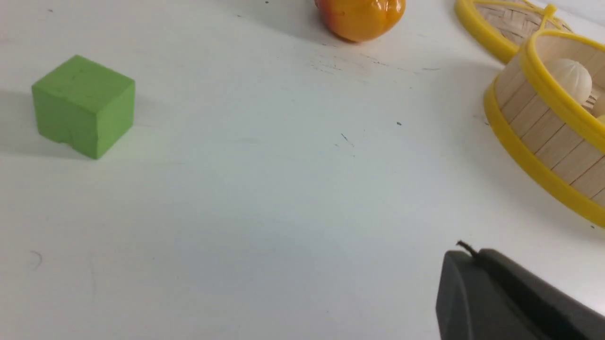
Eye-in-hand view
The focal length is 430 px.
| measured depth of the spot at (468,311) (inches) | 3 |
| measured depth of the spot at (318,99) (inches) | 13 |
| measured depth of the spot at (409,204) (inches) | 11 |
